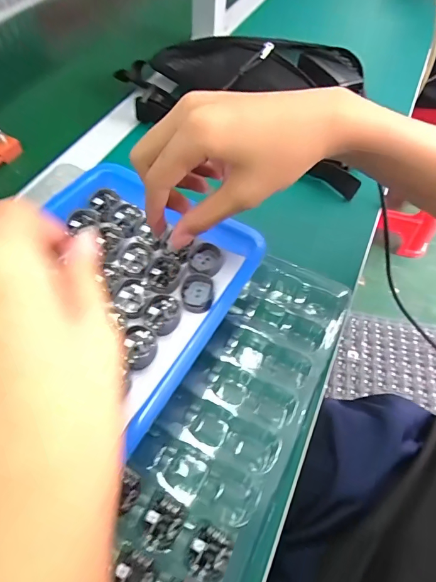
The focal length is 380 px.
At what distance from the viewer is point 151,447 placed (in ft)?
0.80

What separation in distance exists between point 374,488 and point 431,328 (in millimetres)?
735

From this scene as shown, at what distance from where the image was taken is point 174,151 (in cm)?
22.8

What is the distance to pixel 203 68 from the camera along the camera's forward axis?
1.516 ft

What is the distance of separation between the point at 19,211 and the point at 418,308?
3.995 feet

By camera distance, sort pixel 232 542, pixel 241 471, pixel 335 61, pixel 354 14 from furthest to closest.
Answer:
pixel 354 14 → pixel 335 61 → pixel 241 471 → pixel 232 542

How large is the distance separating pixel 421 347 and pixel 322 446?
69.0 centimetres

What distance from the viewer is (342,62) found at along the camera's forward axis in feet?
1.39

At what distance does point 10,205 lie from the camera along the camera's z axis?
14.8cm

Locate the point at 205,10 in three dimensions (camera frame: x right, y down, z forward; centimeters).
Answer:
(-1.9, -43.4, 59.6)

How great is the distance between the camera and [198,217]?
256 mm

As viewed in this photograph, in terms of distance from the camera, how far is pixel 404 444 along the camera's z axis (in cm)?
32.9

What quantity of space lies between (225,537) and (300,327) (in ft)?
0.52

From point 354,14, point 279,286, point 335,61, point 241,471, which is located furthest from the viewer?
point 354,14

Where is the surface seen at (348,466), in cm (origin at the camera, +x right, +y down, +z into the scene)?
(10.7, 14.4, 31.5)

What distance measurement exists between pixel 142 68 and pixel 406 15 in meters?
0.69

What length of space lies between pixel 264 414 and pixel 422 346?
29.60 inches

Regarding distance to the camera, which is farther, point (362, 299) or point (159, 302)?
point (362, 299)

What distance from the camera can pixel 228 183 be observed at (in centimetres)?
23.8

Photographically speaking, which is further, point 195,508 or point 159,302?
point 159,302

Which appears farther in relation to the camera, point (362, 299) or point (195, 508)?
point (362, 299)

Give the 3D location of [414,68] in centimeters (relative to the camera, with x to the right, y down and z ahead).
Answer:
(52.6, -59.6, 102.8)

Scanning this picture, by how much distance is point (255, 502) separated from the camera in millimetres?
252
